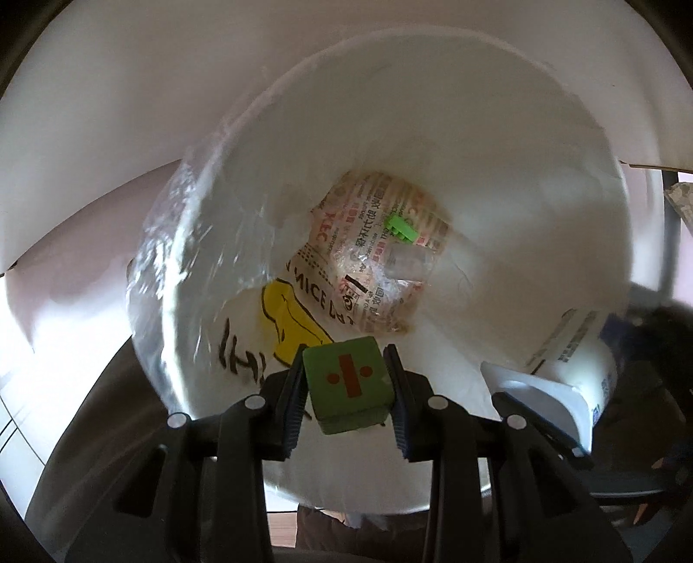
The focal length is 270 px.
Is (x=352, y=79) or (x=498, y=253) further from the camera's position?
(x=498, y=253)

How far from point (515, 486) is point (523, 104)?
16.2 cm

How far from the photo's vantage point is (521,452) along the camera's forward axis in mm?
48

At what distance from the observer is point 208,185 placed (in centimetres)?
7.3

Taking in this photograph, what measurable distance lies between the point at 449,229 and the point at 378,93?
0.646 ft

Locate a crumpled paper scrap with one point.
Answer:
[680, 203]

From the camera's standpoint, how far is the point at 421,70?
0.291 feet

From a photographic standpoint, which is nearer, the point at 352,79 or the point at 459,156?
the point at 352,79

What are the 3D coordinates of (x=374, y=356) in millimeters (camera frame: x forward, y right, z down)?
(95, 9, 25)

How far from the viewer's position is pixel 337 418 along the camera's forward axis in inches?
3.21

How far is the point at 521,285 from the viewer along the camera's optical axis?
0.190 m

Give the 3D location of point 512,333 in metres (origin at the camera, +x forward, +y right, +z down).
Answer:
(0.191, 0.137, 0.039)

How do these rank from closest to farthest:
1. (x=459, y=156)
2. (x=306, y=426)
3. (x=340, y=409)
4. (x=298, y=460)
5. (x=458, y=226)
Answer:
1. (x=340, y=409)
2. (x=298, y=460)
3. (x=306, y=426)
4. (x=459, y=156)
5. (x=458, y=226)

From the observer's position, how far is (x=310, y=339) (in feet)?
0.743

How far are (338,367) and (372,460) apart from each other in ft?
0.321

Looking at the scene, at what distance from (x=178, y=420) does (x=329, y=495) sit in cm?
9.5

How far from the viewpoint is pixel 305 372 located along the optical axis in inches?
3.70

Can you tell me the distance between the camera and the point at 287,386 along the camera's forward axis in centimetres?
8.4

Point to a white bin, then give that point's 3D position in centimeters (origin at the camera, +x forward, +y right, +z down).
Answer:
(497,143), at (14.2, 10.2, -9.9)
